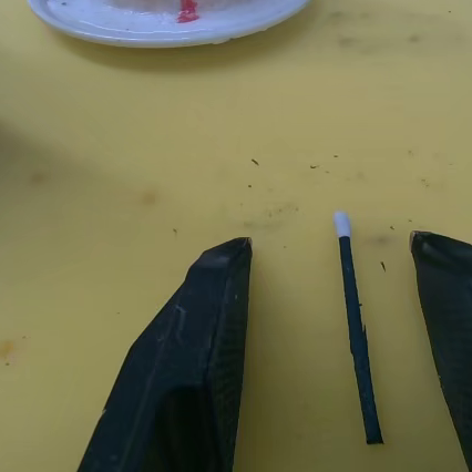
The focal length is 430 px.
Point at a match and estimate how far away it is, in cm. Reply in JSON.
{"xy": [352, 328], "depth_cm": 9.8}
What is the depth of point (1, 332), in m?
0.094
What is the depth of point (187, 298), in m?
0.073
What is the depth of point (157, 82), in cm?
15.8
